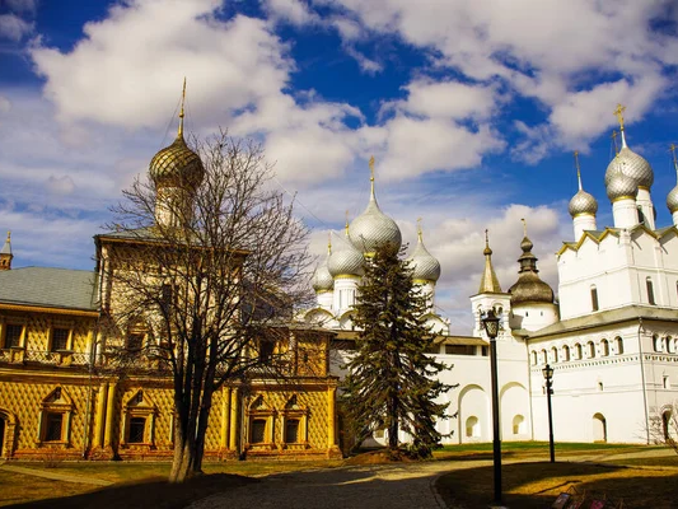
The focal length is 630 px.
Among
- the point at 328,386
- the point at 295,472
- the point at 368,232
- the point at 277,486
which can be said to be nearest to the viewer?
the point at 277,486

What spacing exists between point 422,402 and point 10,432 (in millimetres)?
15164

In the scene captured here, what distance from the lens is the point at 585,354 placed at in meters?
37.5

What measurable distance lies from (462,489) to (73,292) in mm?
19500

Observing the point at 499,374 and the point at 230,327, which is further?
the point at 499,374

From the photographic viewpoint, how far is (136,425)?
25.3 metres

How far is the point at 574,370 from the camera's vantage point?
38.3 metres

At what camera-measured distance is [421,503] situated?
11841 mm

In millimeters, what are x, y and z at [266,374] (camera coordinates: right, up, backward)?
(-2247, -3727, -19688)

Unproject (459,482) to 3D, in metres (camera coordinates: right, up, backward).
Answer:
(2.83, -5.34, -14.83)

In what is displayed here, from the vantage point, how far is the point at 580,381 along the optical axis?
37650 mm

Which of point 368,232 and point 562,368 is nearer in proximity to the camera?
point 562,368

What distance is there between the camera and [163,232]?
16024mm

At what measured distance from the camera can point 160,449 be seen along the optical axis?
25206 mm

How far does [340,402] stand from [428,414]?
4.94m

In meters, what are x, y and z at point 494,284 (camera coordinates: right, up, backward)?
(10.95, -2.11, -44.74)

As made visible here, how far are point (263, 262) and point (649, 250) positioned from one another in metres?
30.2

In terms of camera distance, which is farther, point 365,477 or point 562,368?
point 562,368

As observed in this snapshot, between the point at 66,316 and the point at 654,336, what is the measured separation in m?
29.3

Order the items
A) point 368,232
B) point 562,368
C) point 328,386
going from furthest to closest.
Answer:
1. point 368,232
2. point 562,368
3. point 328,386

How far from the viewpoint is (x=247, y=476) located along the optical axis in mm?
16908

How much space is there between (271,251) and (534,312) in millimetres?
32799

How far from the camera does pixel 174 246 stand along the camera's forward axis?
16.3 m
